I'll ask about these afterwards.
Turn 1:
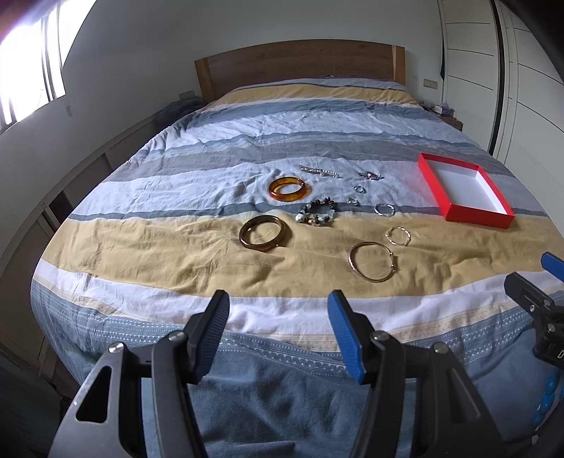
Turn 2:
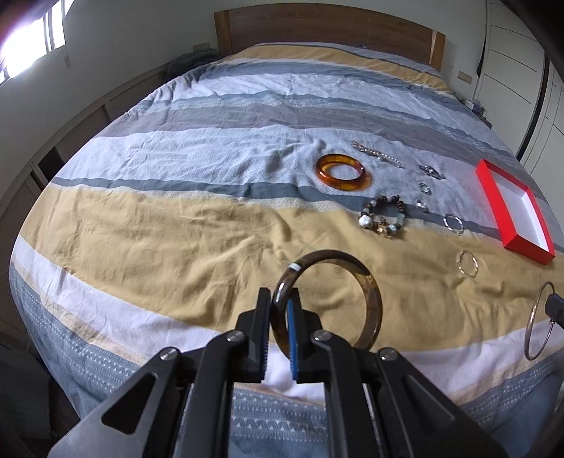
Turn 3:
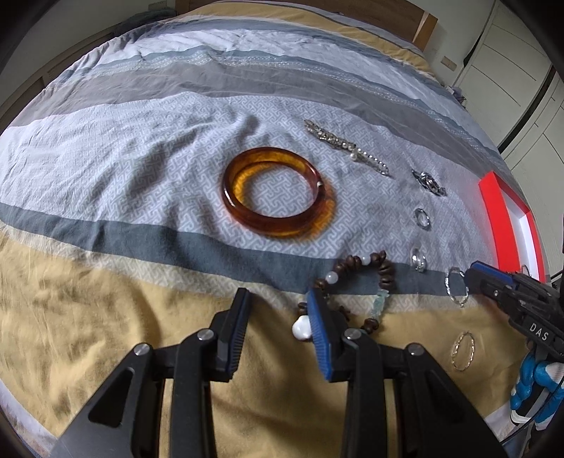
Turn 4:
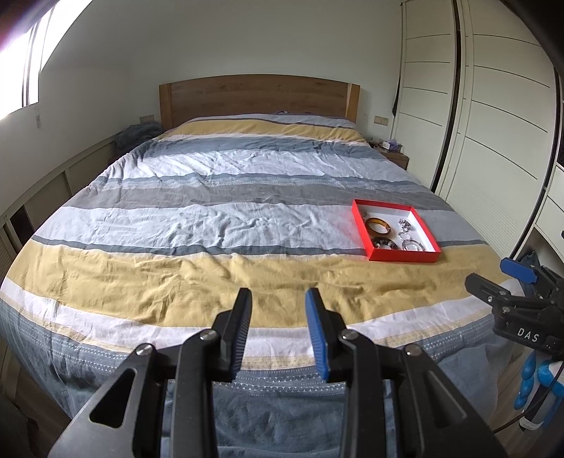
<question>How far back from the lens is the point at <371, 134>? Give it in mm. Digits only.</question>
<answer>1950</answer>
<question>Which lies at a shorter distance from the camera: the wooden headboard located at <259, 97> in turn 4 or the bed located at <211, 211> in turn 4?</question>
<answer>bed</answer>
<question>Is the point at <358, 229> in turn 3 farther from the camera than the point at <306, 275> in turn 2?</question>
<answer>no</answer>
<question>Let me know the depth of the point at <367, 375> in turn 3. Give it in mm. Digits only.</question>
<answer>56</answer>
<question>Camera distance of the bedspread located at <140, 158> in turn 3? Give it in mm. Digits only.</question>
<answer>147</answer>
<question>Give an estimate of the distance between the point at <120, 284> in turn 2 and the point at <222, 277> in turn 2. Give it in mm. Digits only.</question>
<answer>136</answer>
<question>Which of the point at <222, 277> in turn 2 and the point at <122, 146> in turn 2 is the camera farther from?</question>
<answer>point at <122, 146> in turn 2</answer>
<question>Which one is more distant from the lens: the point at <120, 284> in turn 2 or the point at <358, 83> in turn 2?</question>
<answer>point at <358, 83> in turn 2</answer>
